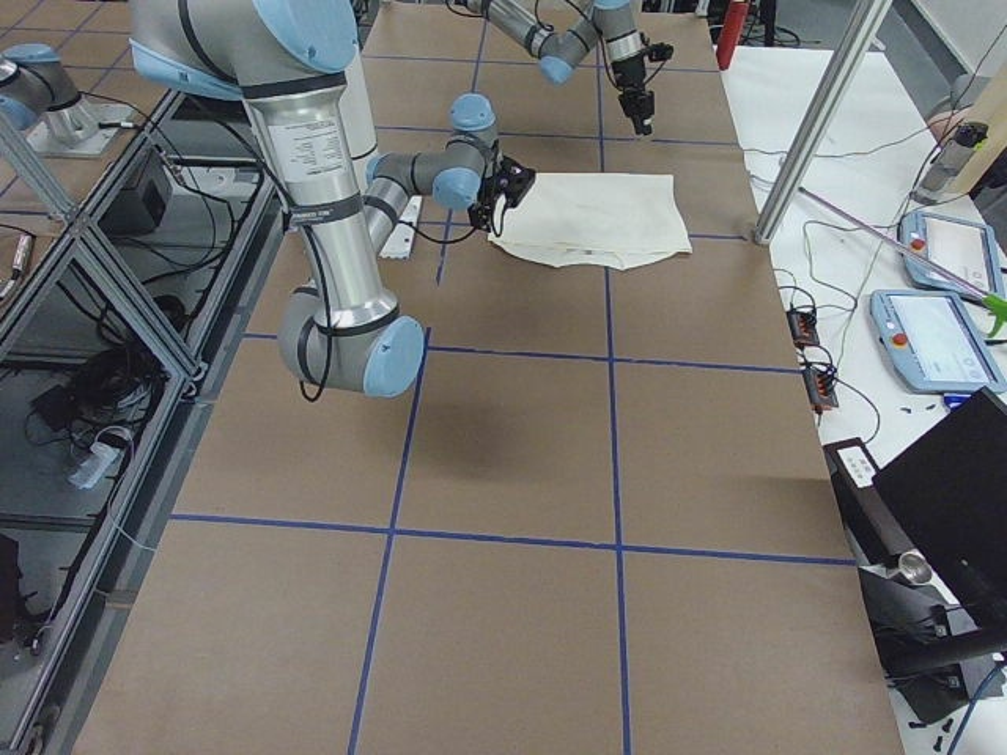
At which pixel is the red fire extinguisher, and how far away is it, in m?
(732, 29), 2.006 m
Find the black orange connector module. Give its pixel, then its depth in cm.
(803, 321), 137.8 cm
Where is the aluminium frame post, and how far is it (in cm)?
(823, 118), 115.1 cm
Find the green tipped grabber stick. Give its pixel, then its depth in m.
(996, 305), 1.346 m
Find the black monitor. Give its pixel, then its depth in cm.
(947, 489), 86.5 cm
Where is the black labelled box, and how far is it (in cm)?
(877, 534), 107.4 cm
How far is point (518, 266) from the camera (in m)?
1.395
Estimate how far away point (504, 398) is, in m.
1.179
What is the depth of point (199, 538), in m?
1.013
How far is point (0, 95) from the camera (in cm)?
144.9
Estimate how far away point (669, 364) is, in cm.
123.0
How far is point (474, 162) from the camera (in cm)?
100.1
